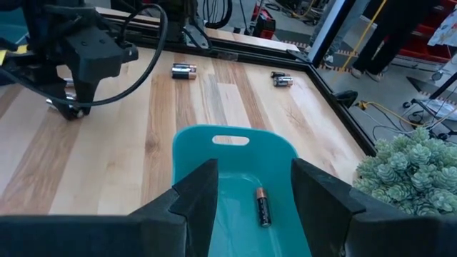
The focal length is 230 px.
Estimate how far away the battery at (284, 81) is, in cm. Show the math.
Physical span ≈ 5.0 cm
Endpoints: (273, 81), (293, 81)
Span in pixels = 293 − 273 = 20 px
Depth = focal length × physical span ÷ span in pixels = 230 × 5.0 ÷ 20 = 57.5 cm
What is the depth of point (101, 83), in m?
0.39
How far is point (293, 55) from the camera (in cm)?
65.3
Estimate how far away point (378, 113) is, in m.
2.48
